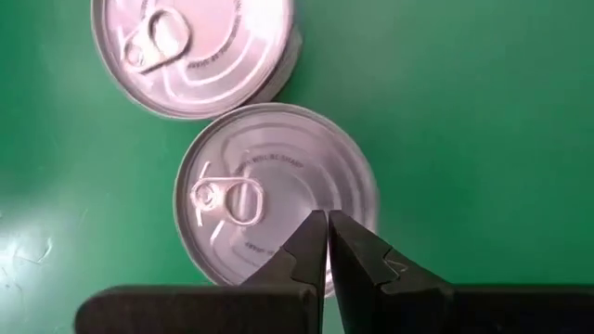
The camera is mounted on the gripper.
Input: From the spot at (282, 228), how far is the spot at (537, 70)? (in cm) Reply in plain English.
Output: Best guess: 13.1 centimeters.
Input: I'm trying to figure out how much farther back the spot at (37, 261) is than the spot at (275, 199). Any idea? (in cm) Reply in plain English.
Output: Roughly 7.0 centimeters.
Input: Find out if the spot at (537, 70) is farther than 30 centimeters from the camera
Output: no
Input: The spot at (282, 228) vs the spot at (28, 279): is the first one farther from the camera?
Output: no
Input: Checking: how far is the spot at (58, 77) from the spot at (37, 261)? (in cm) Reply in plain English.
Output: The distance is about 11.4 centimeters.
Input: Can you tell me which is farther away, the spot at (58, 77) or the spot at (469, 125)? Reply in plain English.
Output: The spot at (58, 77) is further away.
